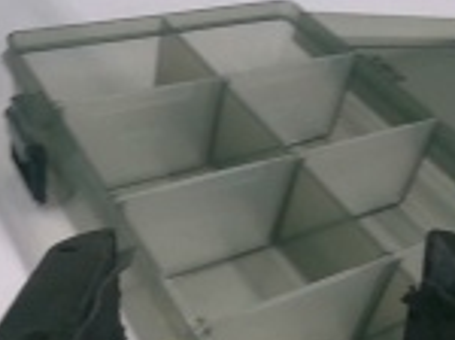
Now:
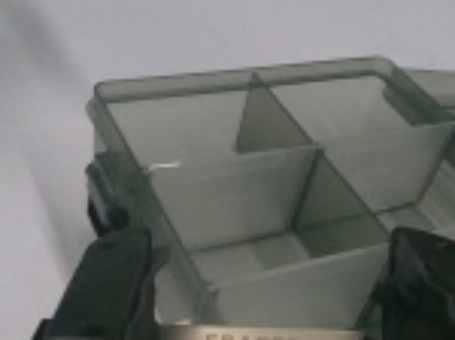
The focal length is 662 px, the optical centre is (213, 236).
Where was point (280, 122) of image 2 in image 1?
[191, 63]
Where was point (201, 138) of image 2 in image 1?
[119, 84]
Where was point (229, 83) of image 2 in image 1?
[140, 30]
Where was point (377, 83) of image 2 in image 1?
[286, 27]
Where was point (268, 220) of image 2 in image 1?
[185, 154]
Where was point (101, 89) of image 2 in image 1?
[15, 39]
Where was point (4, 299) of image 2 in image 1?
out of view
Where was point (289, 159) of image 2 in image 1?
[197, 92]
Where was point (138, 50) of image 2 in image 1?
[59, 12]
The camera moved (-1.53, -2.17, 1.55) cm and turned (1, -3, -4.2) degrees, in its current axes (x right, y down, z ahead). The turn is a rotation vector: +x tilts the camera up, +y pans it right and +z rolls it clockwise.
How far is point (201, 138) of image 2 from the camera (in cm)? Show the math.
Match in image 1: (119, 84)
Lens distortion: small
Without the rotation = (119, 84) rotated by (-1, 3, 4.2) degrees = (165, 92)
Shift in y = 92 - 138 = -46 px
Pixels from centre = 92 - 236 = -144 px
Depth = (focal length · move down - pixels from centre · move ahead) / shift = (662 · (-2.17) - (-144) · 1.55) / (-46) = (-1436.54 - (-223.2)) / (-46) = -1213.34 / (-46) = 26.4 cm
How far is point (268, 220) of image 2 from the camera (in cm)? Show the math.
Match in image 1: (185, 154)
Lens distortion: small
Without the rotation = (185, 154) rotated by (-1, 3, 4.2) degrees = (225, 165)
Shift in y = 165 - 220 = -55 px
Pixels from centre = 165 - 236 = -71 px
Depth = (focal length · move down - pixels from centre · move ahead) / shift = (662 · (-2.17) - (-71) · 1.55) / (-55) = (-1436.54 - (-110.05)) / (-55) = -1326.49 / (-55) = 24.1 cm
